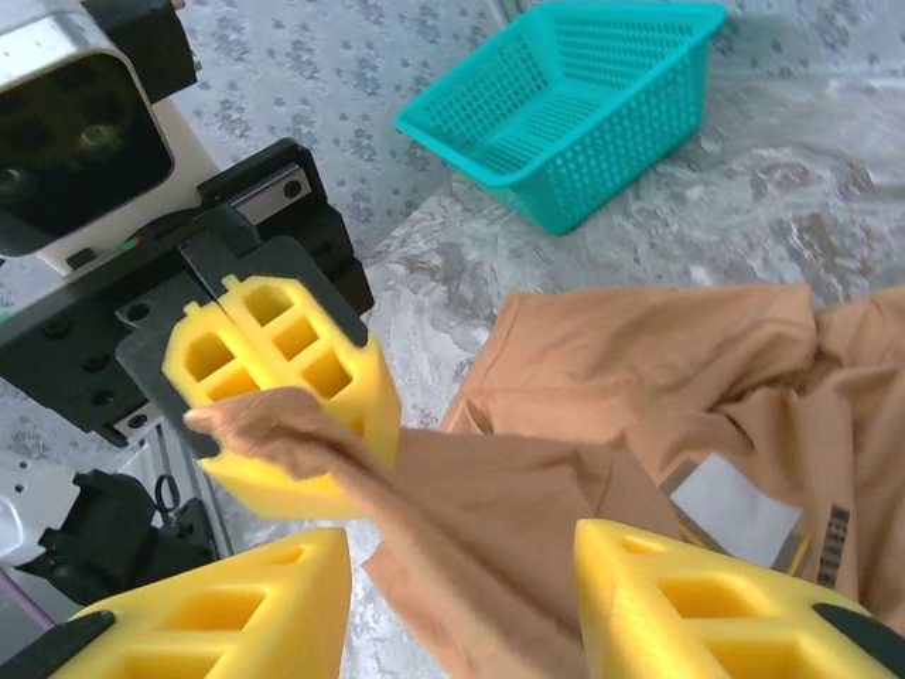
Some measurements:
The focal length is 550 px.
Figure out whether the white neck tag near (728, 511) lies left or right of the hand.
Right!
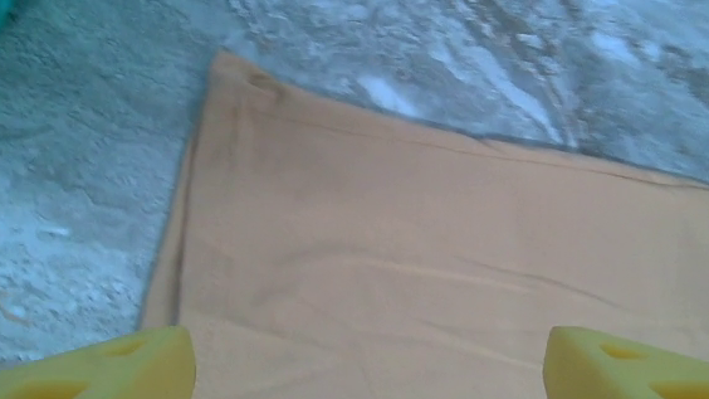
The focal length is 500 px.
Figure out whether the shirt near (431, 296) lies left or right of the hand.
Right!
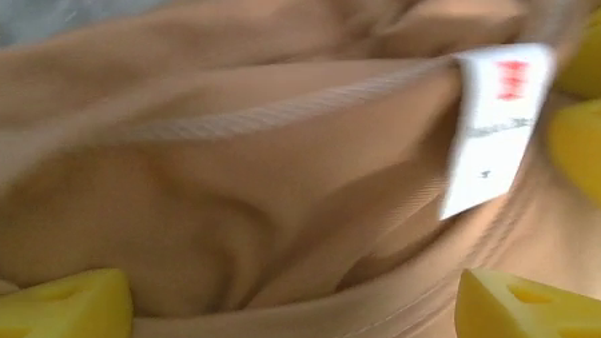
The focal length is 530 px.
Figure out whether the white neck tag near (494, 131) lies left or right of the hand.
Right!
